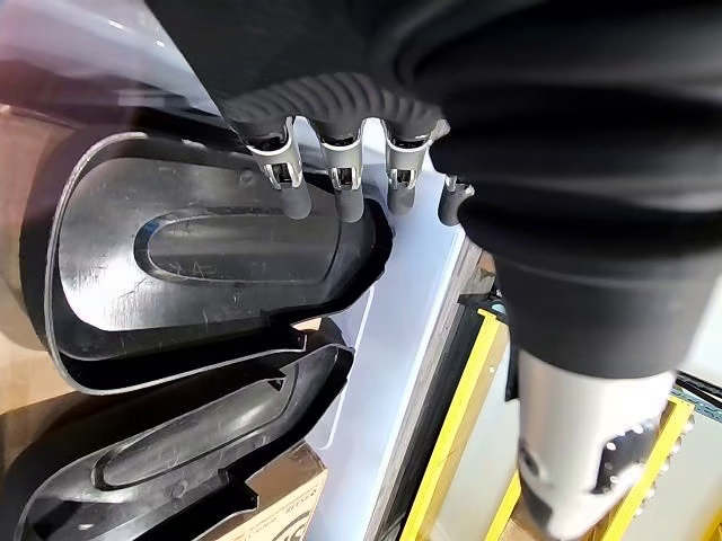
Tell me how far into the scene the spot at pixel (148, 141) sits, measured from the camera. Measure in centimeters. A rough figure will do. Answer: Around 19 centimeters.
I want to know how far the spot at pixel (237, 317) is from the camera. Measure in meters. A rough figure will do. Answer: Around 0.30 meters.
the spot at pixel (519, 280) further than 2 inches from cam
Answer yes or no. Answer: Yes.
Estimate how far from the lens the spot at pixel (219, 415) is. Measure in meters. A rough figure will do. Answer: Around 0.31 meters.
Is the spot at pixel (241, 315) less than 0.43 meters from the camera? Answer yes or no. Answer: Yes.
